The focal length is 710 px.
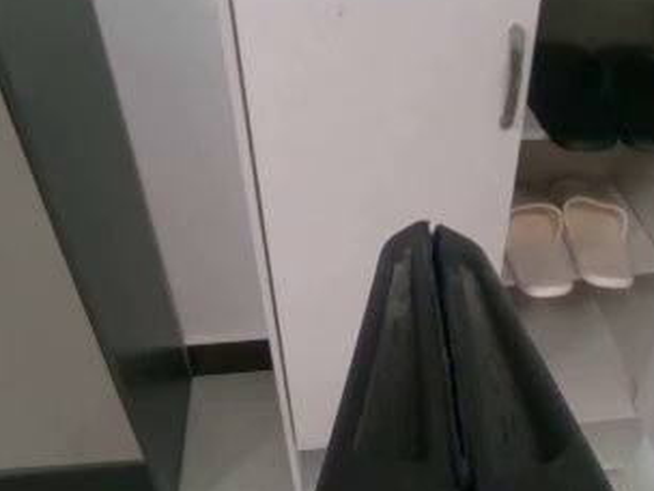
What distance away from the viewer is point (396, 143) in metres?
0.65

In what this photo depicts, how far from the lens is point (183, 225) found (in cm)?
104.1

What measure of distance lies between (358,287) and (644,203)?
16.26 inches

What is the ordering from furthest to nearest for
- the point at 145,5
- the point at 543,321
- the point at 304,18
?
1. the point at 543,321
2. the point at 145,5
3. the point at 304,18

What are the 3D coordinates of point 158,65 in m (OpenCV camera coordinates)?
(-0.204, -0.216, 0.891)

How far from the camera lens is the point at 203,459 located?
109.3 cm

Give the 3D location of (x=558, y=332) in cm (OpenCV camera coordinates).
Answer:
(34.8, 13.2, 106.0)

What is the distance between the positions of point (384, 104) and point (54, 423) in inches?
22.12

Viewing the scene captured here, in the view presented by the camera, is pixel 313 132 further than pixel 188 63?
No

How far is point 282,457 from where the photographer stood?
109.4 cm

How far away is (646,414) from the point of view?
37.19 inches

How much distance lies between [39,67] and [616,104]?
56.0 cm

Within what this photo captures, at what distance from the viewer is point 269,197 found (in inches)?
26.70

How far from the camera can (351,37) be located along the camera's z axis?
58.2 centimetres

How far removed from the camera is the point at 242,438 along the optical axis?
1114mm

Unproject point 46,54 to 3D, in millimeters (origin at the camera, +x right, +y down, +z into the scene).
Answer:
(-253, -171, 670)

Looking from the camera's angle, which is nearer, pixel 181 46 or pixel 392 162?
pixel 392 162

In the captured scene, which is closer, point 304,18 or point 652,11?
point 304,18

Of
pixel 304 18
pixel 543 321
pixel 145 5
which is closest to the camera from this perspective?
pixel 304 18

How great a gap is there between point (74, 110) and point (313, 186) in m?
0.26

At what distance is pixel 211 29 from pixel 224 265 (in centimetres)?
36.6

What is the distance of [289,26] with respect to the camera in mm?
574

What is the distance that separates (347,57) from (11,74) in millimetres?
268
